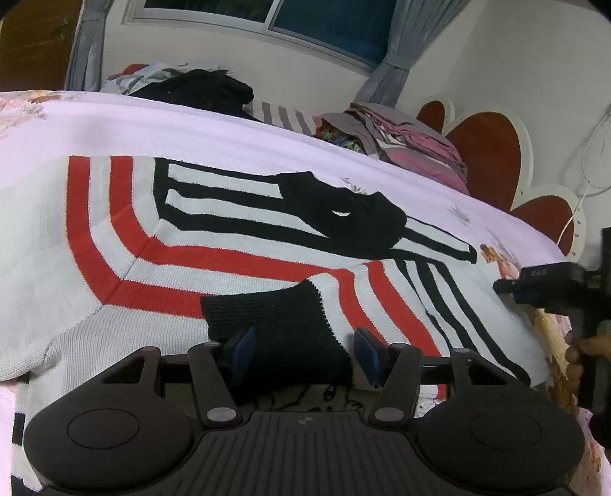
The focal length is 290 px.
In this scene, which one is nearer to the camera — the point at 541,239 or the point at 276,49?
the point at 541,239

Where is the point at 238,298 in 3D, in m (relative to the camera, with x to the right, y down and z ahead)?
(-0.040, 0.020, 0.165)

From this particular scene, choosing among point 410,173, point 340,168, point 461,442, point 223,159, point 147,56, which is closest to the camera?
point 461,442

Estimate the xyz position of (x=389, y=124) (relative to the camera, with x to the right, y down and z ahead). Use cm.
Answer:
(32.2, -53.9, 97.5)

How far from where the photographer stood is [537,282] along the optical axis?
237 millimetres

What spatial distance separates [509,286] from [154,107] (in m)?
0.528

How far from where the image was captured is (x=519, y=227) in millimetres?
577

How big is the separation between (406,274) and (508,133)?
4.370 ft

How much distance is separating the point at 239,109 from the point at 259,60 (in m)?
0.649

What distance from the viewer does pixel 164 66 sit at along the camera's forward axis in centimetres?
88.5

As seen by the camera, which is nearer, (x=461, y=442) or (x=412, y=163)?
(x=461, y=442)

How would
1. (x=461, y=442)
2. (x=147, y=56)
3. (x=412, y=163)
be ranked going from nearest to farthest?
(x=461, y=442) < (x=412, y=163) < (x=147, y=56)

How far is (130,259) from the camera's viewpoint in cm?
15.8

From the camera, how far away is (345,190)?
32.3 cm

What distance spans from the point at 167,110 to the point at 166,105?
0.031m

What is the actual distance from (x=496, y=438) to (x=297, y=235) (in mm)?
212

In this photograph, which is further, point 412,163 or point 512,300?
point 412,163

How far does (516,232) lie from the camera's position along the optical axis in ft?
1.778

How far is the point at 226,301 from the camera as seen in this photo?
0.530 feet

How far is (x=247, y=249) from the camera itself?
0.681 feet

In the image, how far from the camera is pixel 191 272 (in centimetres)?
17.3

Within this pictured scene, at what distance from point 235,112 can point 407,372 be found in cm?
116.4

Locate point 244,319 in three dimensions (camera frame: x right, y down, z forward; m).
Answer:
(-0.034, 0.031, 0.155)
